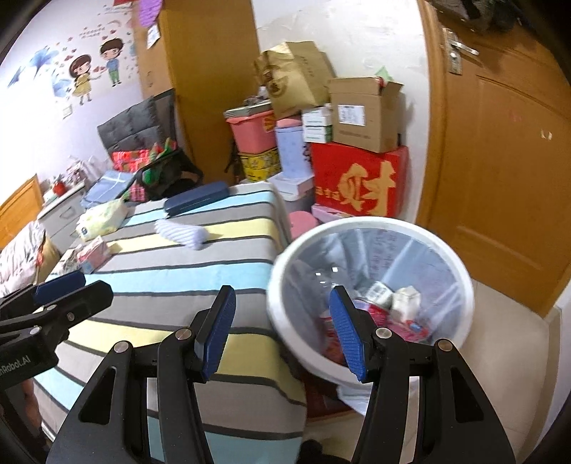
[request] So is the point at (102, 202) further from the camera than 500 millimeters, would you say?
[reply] Yes
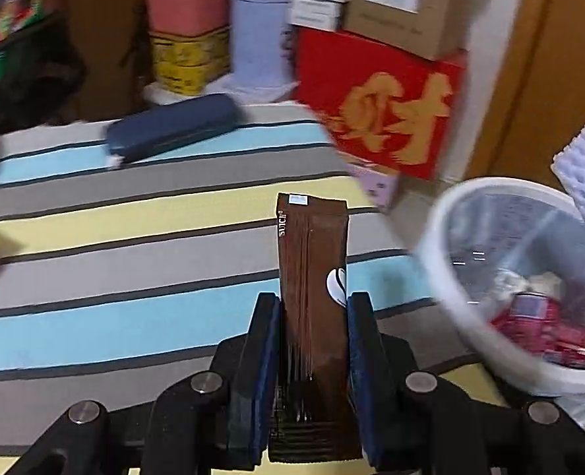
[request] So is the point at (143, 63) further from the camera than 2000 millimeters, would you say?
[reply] No
